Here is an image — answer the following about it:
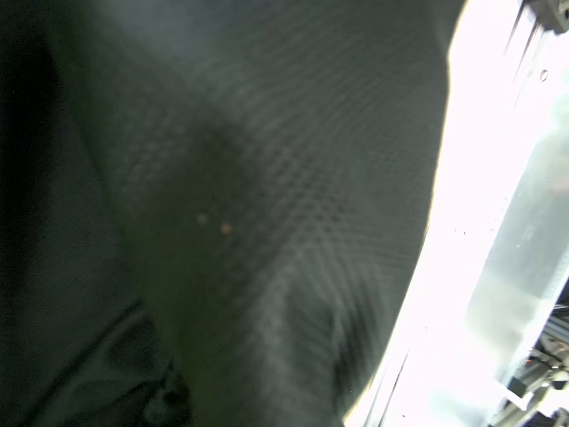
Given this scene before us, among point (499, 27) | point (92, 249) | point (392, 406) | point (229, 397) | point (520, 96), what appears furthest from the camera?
point (392, 406)

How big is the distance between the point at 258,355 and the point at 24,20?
10.0cm

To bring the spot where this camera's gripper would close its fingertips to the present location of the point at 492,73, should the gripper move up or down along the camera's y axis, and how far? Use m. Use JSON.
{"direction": "up", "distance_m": 0.148}

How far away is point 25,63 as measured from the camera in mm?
61

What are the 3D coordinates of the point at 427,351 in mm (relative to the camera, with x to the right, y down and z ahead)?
(162, 145, 277)

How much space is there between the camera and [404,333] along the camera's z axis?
0.774ft

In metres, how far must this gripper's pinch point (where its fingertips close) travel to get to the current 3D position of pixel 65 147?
0.095

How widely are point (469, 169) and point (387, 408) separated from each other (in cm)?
24.6

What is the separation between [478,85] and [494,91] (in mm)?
25

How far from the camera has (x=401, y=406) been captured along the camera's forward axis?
284 mm

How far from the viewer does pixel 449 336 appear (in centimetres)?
29.5

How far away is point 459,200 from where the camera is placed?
0.212m

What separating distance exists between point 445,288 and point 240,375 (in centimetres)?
26.5

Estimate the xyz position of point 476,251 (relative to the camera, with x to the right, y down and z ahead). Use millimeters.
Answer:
(203, 38, 259)

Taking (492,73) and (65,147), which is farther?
(492,73)

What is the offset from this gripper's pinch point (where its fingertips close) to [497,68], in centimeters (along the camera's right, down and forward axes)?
(16.6, -15.3, 8.8)

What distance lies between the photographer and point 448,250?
230 millimetres

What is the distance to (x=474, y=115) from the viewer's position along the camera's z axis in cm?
18.7

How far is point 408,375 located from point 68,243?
323mm

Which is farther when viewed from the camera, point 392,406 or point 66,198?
point 392,406

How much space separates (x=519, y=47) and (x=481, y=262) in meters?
0.196

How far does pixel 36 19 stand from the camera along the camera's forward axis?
61 mm

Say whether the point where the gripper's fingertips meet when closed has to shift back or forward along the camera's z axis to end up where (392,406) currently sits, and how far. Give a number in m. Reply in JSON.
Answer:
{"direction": "forward", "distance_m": 0.176}

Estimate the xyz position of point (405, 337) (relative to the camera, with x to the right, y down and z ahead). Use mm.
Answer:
(118, 113, 239)

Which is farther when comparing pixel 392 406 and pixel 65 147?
pixel 392 406

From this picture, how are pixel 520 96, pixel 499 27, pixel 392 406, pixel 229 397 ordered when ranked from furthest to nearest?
pixel 392 406
pixel 520 96
pixel 499 27
pixel 229 397

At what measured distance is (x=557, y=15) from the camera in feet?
0.634
